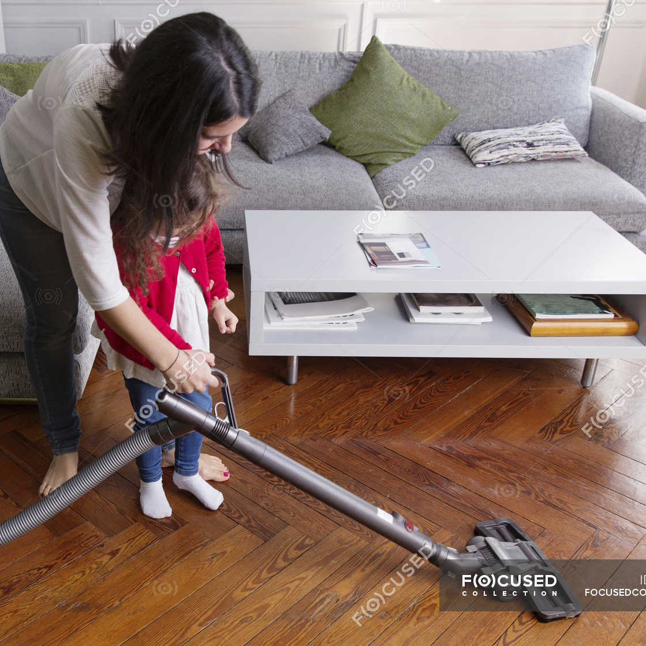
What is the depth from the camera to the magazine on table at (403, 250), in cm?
195.9
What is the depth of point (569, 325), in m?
1.917
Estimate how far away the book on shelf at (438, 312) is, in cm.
197.9
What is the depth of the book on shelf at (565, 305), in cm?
194.5
